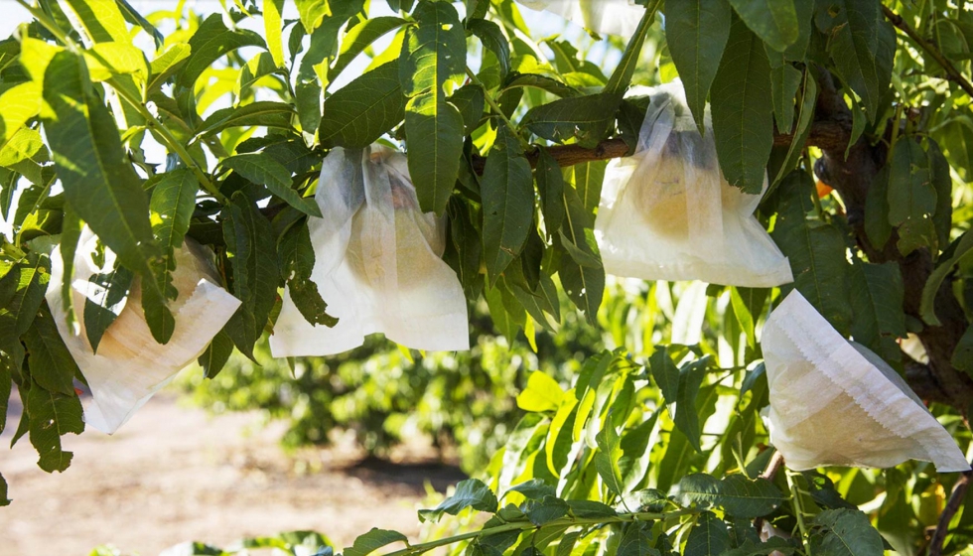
**Measure the width of the white paper bag at (375, 264) from the image.**
15.2 centimeters

**Need the green leaf at (95, 163)'s length.**
14.1 centimeters

**open gripper how much for the yellowing fruit at (405, 244)?**
8.0 centimeters

**Who is nearer to the camera, the brown branch at (621, 148) or the green leaf at (95, 163)?**
The green leaf

**How wide is the green leaf at (95, 163), for grasping purposes?**
4.3 centimeters

